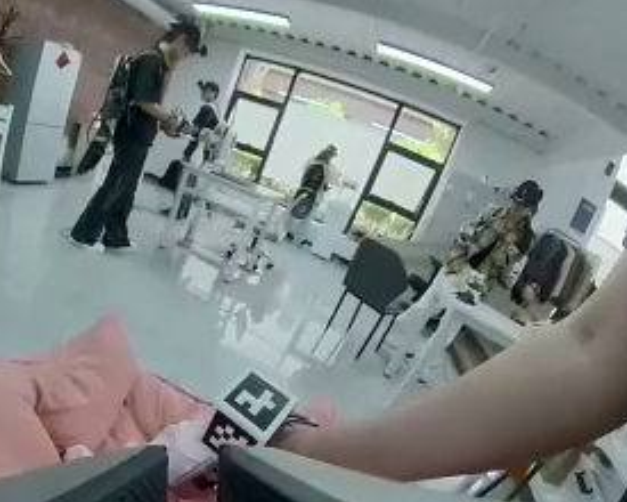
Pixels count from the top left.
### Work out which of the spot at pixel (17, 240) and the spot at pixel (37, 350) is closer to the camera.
The spot at pixel (37, 350).

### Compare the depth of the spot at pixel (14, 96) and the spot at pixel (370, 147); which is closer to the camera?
The spot at pixel (14, 96).

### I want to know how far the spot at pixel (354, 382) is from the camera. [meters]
2.42 metres.

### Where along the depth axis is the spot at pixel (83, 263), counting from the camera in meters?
2.12 metres.

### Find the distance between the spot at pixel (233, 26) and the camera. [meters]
5.26 metres.

